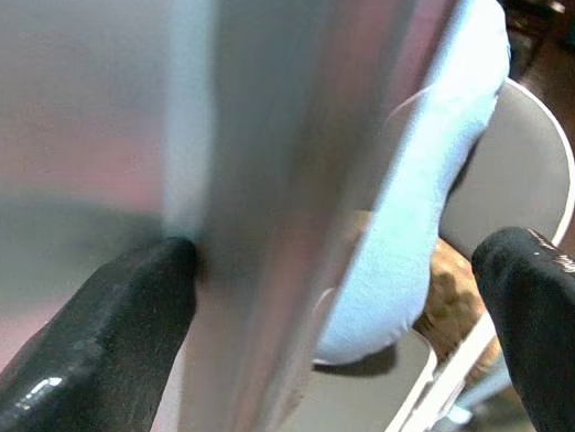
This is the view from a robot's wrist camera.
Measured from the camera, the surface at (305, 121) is 7.5 cm away.
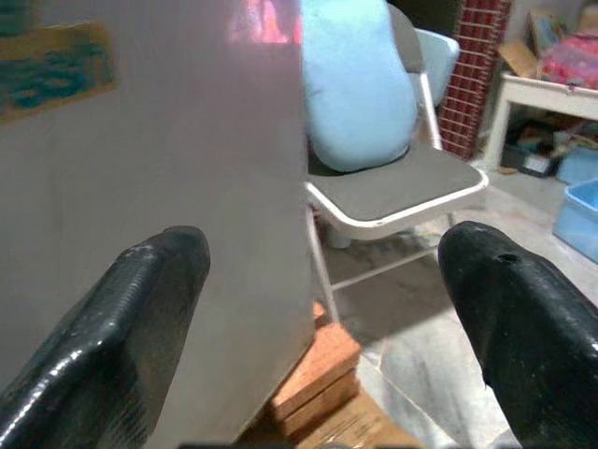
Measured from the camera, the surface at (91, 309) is 6.2 cm away.
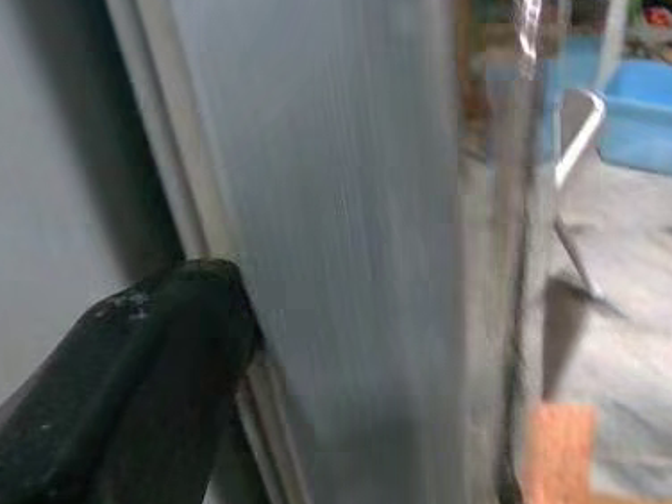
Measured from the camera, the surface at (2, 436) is 6.6 cm away.
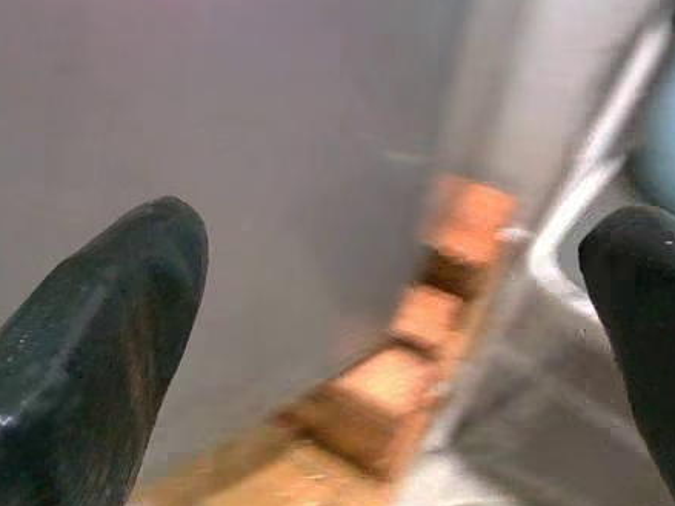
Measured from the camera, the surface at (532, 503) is 86.8 cm away.
